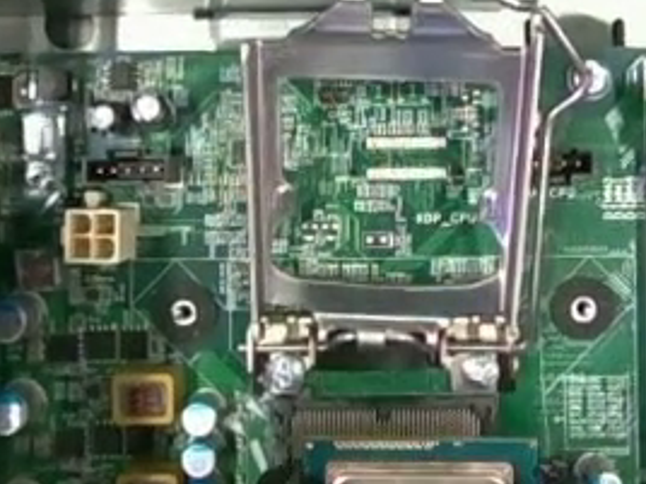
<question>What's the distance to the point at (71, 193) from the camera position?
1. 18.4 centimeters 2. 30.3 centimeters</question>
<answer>1</answer>
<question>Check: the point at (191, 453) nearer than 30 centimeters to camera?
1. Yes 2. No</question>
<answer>1</answer>
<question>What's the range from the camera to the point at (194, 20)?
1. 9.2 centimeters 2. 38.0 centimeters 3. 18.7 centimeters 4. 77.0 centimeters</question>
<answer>3</answer>
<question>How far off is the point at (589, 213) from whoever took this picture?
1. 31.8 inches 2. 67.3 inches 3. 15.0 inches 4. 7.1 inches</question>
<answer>4</answer>
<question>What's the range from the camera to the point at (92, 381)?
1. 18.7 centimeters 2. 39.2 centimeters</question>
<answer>1</answer>
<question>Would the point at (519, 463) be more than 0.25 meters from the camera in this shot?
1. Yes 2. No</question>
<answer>2</answer>
